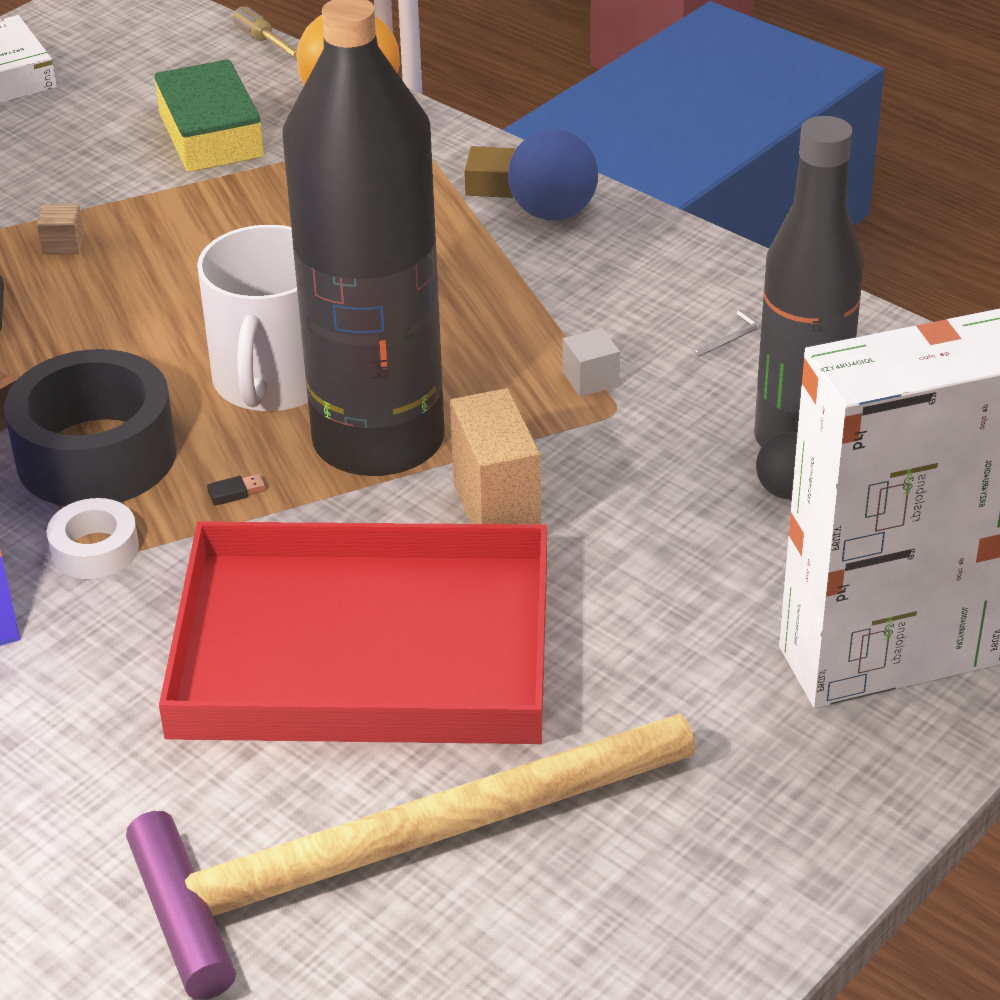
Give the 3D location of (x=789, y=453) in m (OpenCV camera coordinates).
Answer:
(0.180, -0.029, 1.388)

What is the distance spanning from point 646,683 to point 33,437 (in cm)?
41.9

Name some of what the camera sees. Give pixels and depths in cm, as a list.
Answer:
- box (495, 460): 134.1 cm
- block (591, 362): 148.5 cm

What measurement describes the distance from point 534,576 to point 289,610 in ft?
0.493

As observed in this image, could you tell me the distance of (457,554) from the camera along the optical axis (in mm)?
1374

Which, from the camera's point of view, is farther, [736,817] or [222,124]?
[222,124]

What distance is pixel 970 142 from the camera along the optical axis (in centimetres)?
348.5

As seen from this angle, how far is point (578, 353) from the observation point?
58.58 inches

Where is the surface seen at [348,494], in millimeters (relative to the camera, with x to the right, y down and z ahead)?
(-97, -4, 1428)

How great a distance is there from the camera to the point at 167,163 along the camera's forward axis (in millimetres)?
1732

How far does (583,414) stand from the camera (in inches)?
58.47

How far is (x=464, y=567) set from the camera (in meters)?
1.369

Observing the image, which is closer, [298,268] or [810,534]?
[810,534]

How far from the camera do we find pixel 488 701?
4.208ft

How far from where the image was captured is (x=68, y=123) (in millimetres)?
1780

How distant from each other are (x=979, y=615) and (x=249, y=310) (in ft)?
1.654

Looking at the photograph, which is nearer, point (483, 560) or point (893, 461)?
point (893, 461)

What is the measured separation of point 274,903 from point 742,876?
248mm
